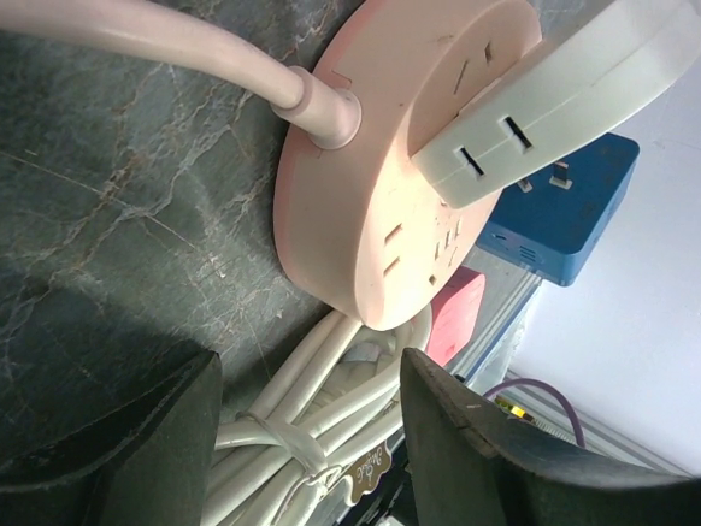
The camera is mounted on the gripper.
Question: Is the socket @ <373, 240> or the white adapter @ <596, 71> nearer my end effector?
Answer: The socket

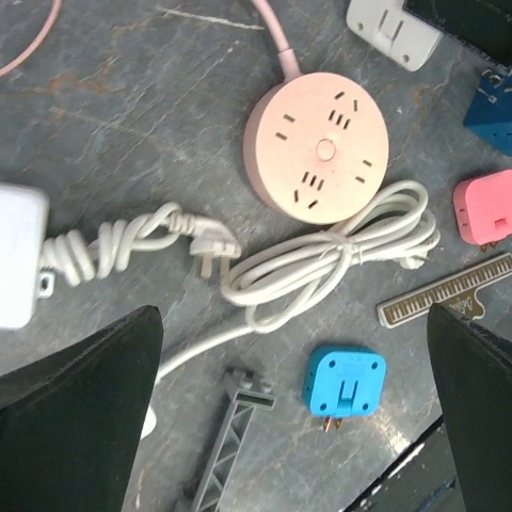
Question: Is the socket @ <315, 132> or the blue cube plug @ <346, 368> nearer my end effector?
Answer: The socket

